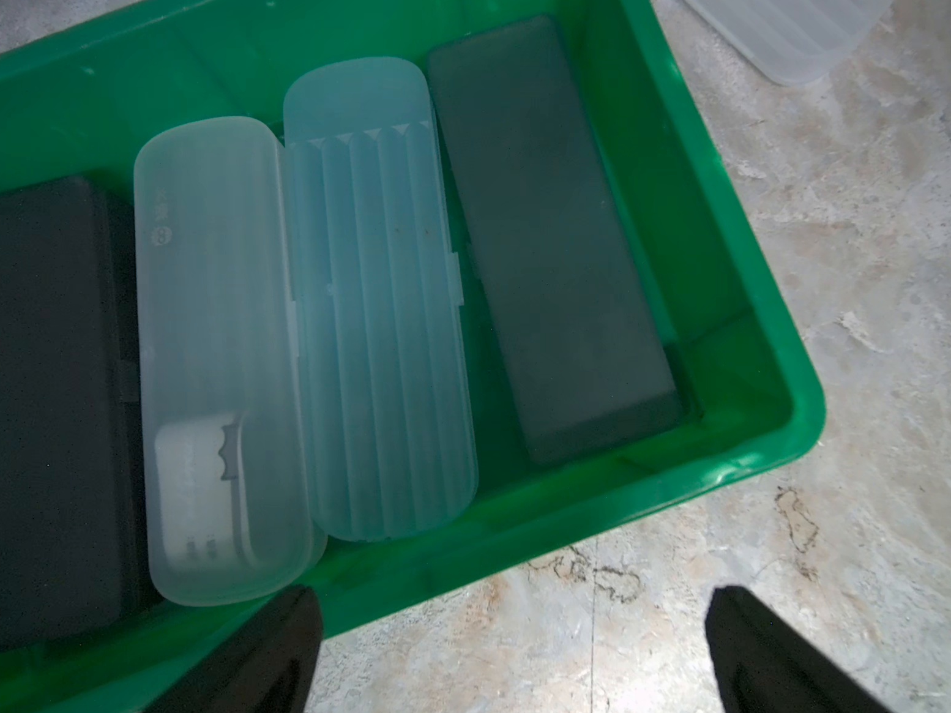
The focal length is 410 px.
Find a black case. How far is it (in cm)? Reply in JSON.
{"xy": [57, 562], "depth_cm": 17.3}
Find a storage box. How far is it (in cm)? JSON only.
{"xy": [52, 111], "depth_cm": 18.2}
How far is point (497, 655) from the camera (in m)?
0.190
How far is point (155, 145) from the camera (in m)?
0.205
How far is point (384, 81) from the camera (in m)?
0.204
